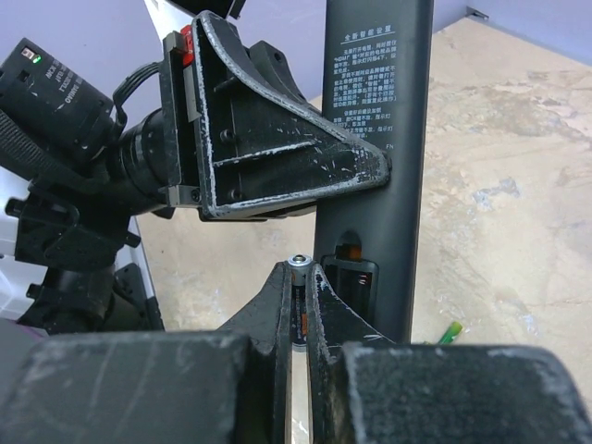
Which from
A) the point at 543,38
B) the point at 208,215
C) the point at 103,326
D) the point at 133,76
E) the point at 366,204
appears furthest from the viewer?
the point at 543,38

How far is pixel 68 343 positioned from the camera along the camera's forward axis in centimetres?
3.4

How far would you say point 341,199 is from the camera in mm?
154

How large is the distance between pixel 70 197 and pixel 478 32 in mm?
701

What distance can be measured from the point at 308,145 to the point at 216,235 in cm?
38.8

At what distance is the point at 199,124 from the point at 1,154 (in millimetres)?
127

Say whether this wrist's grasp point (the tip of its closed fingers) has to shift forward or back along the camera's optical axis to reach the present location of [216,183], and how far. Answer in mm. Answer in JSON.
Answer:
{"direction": "forward", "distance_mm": 19}

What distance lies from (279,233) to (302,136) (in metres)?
0.340

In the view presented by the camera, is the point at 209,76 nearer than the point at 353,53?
No

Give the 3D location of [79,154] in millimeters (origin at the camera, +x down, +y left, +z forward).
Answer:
(-43, 134, 215)

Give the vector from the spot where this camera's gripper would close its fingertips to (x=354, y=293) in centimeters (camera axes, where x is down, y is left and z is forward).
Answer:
(0.9, -2.3, 0.1)

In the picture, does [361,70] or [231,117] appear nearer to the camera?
[361,70]

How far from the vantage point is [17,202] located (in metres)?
0.235

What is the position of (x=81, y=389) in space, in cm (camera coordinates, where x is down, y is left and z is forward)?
(1.4, 1.9, 3.1)

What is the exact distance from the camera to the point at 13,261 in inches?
12.20

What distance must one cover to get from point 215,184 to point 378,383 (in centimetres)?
14.8

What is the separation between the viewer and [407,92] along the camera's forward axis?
140 mm

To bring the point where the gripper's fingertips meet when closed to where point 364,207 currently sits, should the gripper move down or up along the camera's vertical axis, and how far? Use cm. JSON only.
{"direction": "up", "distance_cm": 2.6}

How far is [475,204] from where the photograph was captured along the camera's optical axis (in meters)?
0.440

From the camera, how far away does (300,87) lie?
65.2 centimetres

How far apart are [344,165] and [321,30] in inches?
21.80

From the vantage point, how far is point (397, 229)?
0.144 meters

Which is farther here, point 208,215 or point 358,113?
point 208,215

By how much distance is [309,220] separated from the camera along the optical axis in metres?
0.493

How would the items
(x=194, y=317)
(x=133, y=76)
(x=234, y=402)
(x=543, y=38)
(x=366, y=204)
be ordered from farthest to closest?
(x=543, y=38)
(x=194, y=317)
(x=133, y=76)
(x=366, y=204)
(x=234, y=402)

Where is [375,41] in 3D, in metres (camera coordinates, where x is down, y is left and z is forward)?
(-0.075, -0.029, 0.144)

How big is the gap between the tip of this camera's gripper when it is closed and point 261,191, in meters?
0.044
